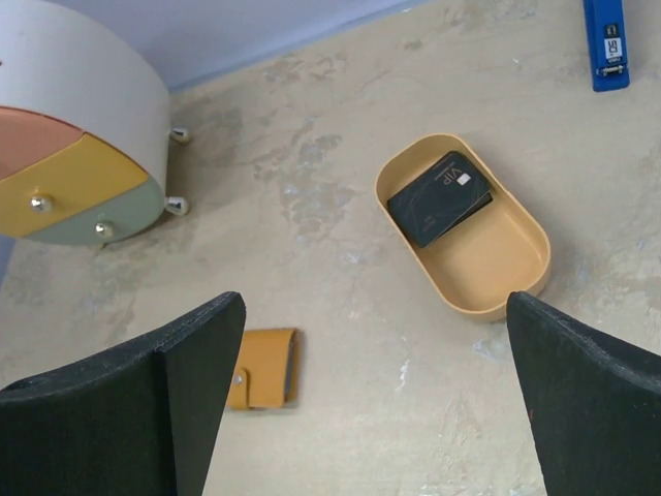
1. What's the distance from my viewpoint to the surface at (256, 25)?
The depth is 67.0 cm.
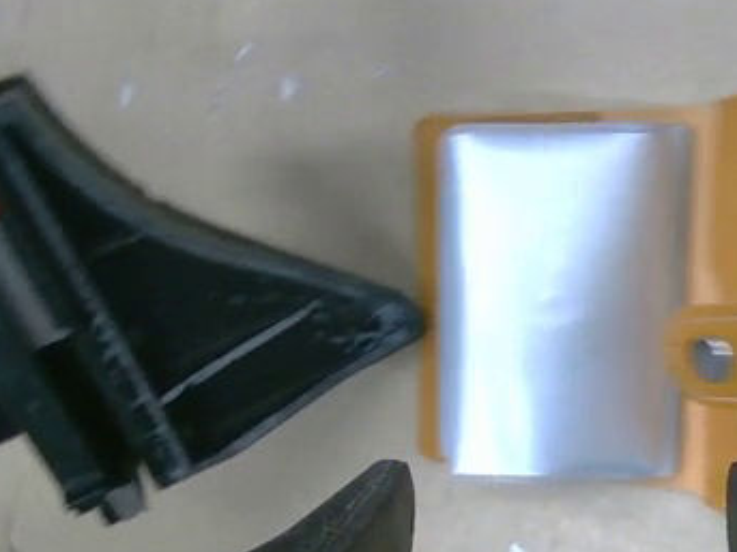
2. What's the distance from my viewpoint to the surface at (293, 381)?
The depth is 27.0 cm.
